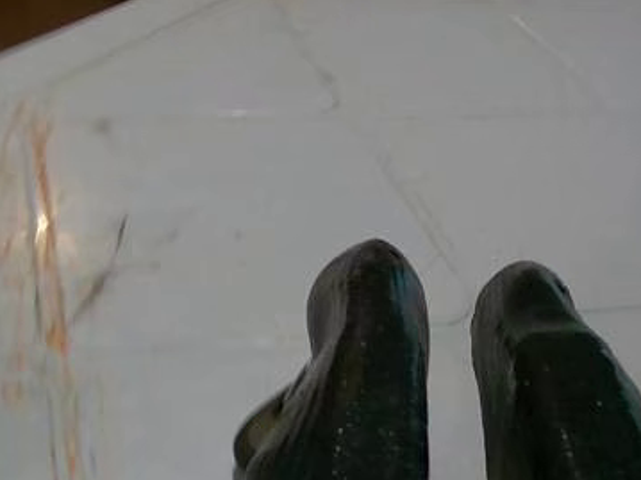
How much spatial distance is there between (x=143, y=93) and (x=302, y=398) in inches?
8.24

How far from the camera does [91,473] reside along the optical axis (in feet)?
0.484

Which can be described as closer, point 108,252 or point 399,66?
point 108,252

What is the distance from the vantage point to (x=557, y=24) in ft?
1.148

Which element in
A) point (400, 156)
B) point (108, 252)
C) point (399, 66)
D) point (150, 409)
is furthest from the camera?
point (399, 66)

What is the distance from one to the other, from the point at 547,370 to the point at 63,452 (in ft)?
0.384

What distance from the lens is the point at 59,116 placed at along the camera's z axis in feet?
0.805

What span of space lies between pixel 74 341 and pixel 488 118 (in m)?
0.171

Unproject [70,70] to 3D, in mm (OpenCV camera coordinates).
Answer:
(-88, -60, 269)

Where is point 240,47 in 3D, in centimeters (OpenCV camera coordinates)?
(-3.1, -7.7, 29.5)

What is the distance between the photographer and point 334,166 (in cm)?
23.7

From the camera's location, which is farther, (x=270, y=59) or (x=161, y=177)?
(x=270, y=59)

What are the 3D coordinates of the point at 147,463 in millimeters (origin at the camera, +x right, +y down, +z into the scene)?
(-36, 46, 150)

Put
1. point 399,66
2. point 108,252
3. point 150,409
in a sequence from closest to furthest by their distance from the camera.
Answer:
point 150,409 < point 108,252 < point 399,66

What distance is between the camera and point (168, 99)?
0.851 feet

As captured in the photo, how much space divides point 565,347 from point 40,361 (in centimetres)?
13.4

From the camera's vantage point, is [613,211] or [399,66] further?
[399,66]

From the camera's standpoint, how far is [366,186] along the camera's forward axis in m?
0.230

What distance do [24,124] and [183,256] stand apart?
8.1cm

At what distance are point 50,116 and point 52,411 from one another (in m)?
0.119

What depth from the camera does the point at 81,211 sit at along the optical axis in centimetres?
21.0

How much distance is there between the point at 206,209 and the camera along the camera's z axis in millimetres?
214

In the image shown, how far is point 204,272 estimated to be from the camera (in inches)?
7.66
